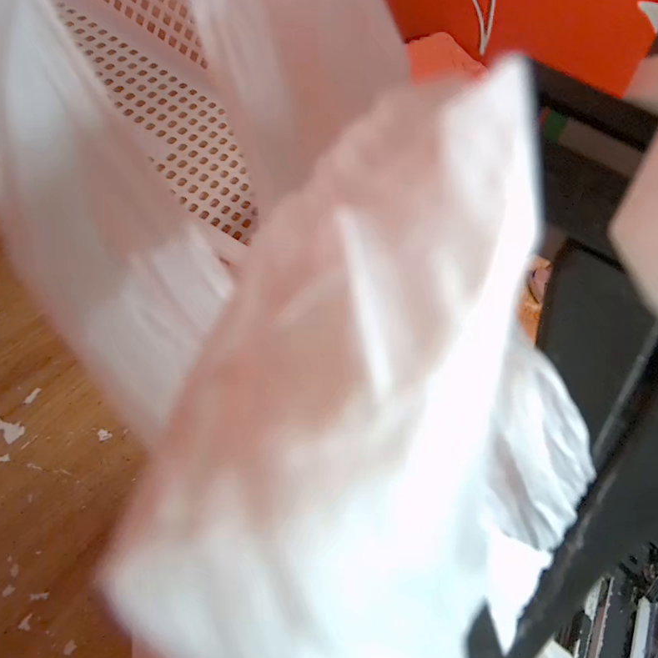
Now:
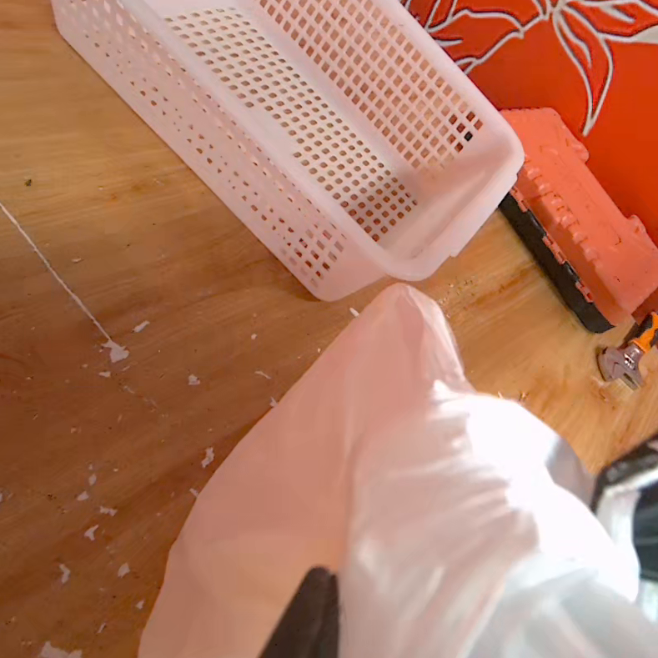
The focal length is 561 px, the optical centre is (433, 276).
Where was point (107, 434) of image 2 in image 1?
[20, 519]
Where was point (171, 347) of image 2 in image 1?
[71, 407]
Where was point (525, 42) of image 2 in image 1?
out of view
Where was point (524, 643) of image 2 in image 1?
moved
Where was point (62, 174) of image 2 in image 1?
out of view
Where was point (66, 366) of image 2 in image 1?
out of view
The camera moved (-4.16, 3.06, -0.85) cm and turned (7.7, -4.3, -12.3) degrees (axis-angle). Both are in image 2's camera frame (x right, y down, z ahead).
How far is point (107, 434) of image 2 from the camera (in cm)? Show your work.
Match in image 1: (20, 519)
Lens distortion: small, but non-square pixels can throw off triangulation
Depth ≈ 29.3 cm
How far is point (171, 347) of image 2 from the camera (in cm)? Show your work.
Match in image 1: (71, 407)
Lens distortion: small, but non-square pixels can throw off triangulation
Depth ≈ 33.7 cm
